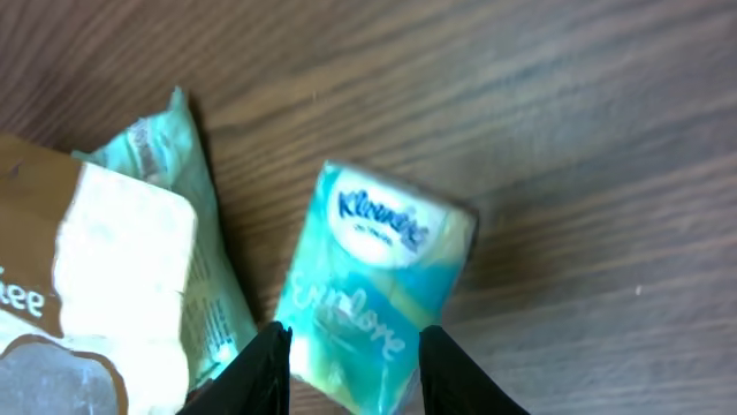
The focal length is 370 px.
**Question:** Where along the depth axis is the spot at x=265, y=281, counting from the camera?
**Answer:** 6.4 inches

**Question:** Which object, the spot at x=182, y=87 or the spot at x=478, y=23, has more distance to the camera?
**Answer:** the spot at x=182, y=87

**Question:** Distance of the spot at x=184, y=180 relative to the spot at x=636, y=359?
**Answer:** 6.8 inches

